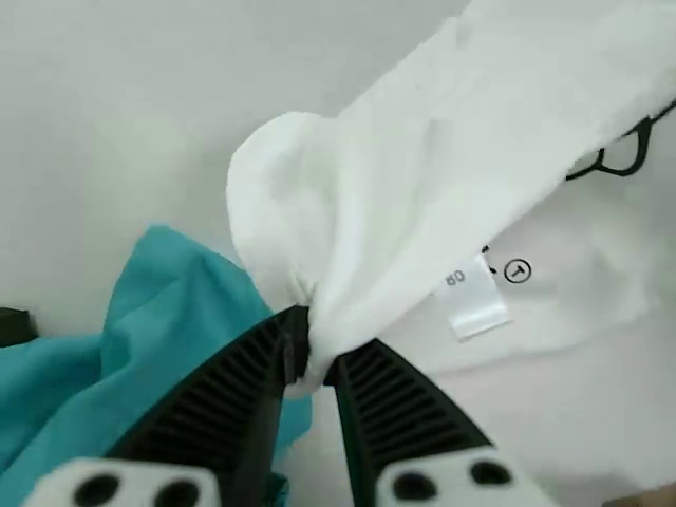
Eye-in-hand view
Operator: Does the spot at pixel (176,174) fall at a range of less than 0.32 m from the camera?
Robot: yes
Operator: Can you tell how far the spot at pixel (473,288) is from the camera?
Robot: 0.238 m
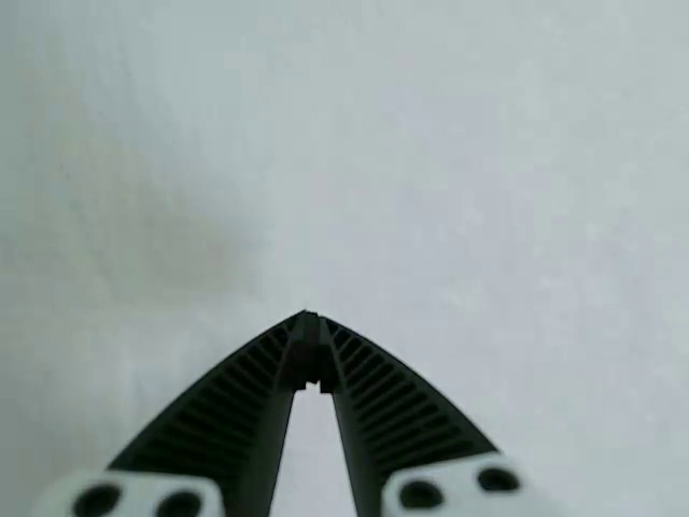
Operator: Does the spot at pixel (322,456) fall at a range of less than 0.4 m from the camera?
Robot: yes
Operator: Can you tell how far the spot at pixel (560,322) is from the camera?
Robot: 0.165 m
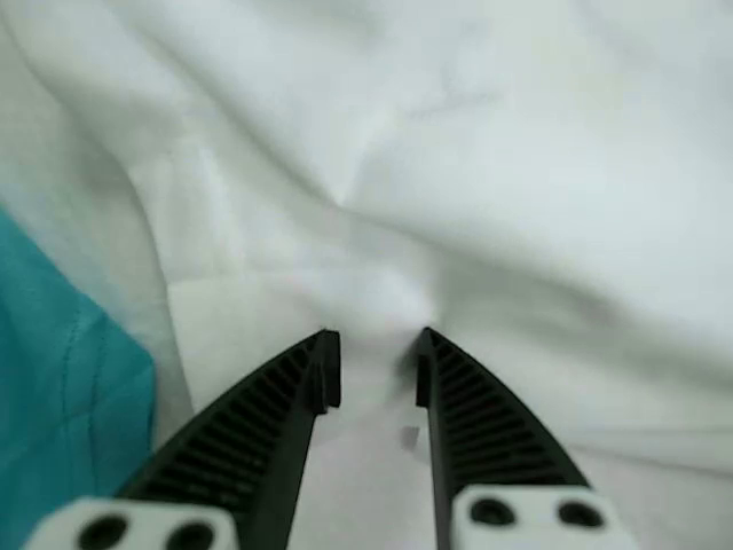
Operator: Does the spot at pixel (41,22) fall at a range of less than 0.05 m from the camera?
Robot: no
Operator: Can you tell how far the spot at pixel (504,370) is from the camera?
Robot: 0.135 m
